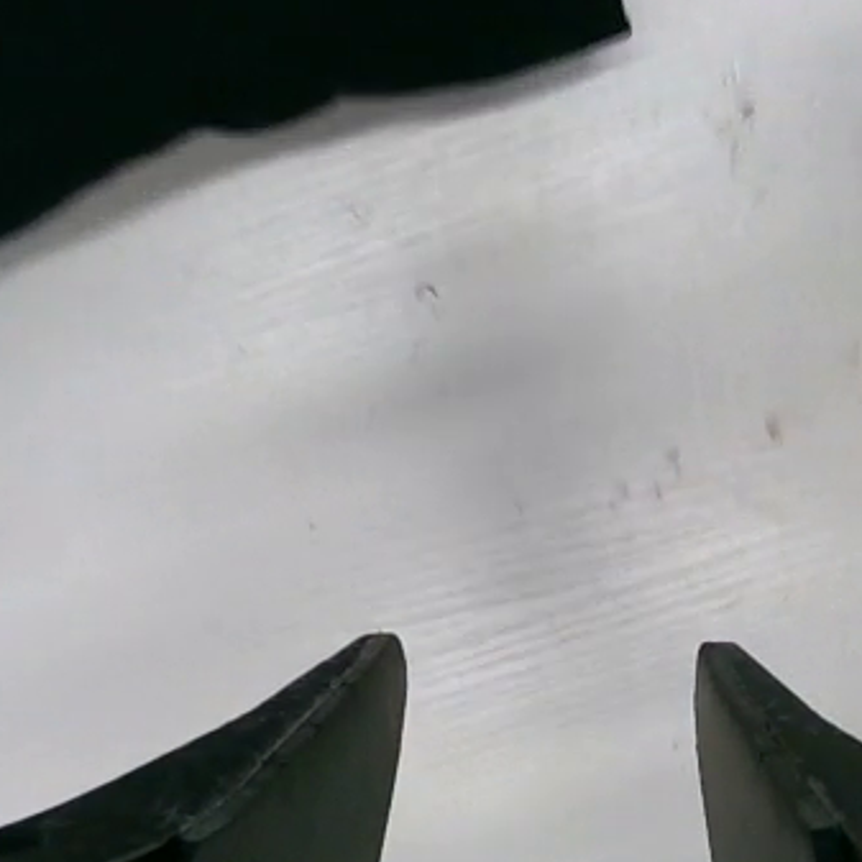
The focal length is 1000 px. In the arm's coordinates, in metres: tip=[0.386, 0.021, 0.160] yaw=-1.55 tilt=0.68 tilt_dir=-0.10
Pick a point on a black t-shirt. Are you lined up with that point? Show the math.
Black t-shirt: pixel (162, 42)
Where the gripper would land, going straight down: (516, 502)
Offset right in the picture ≈ -0.071 m
Offset up in the picture ≈ 0.102 m
Picture right, in the arm's axes = (cos(yaw), sin(yaw)) = (cos(-1.55), sin(-1.55)) = (0.021, -1.000)
Picture up, in the arm's axes = (-sin(yaw), cos(yaw)) = (1.000, 0.021)
Move = offset right × picture right + offset up × picture up = -0.071 × (0.021, -1.000) + 0.102 × (1.000, 0.021) = (0.101, 0.073) m
Target = tip + move = (0.386, 0.021) + (0.101, 0.073) = (0.487, 0.094) m
Length of the move = √(0.101² + 0.073²) = 0.125 m
Lined up (within 0.02 m)? 0.125 ≥ 0.02, so no
